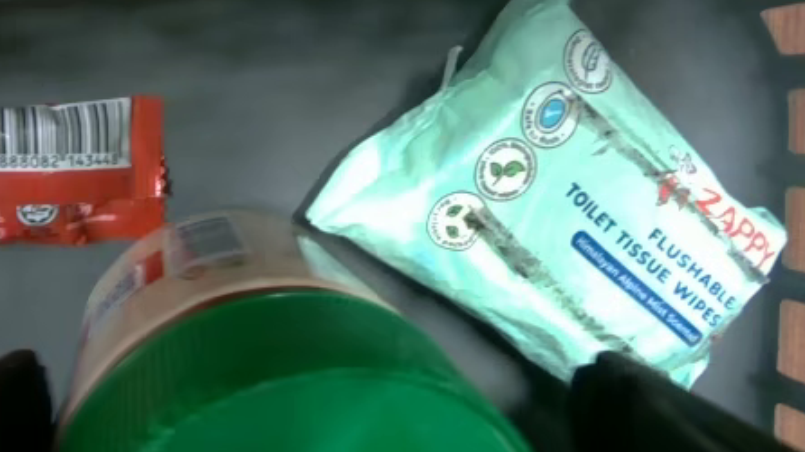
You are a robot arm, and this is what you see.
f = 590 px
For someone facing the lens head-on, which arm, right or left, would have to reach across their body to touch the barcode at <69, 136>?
left

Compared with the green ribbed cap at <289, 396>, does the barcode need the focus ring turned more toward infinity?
yes

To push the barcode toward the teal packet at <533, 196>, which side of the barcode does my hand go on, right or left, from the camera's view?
left

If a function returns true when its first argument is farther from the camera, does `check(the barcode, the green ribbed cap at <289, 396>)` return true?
yes

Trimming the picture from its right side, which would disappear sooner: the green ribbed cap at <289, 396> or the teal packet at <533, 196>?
the teal packet

